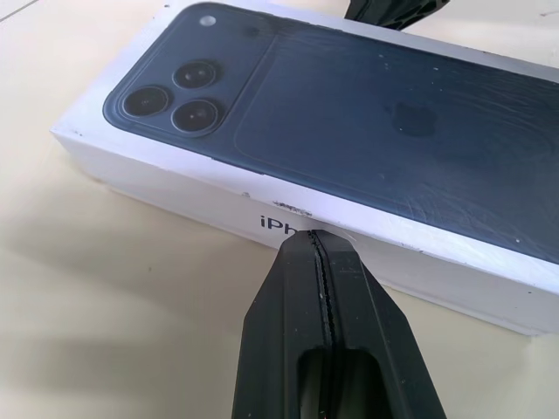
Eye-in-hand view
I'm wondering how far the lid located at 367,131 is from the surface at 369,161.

1.2 cm

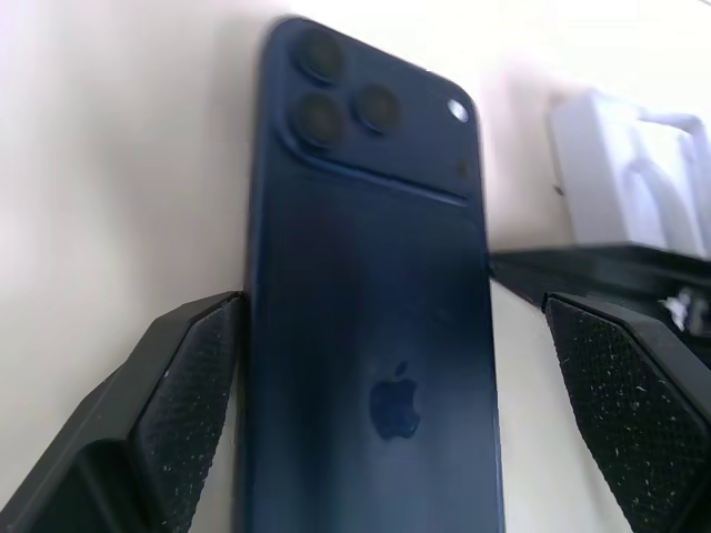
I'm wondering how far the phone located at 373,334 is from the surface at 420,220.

3.5 cm

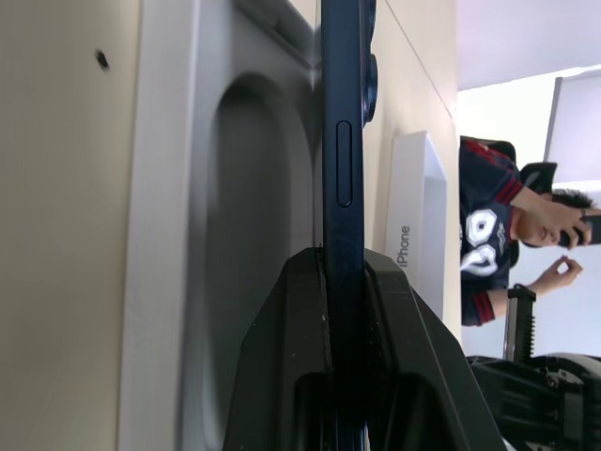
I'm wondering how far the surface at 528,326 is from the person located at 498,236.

89.3 cm

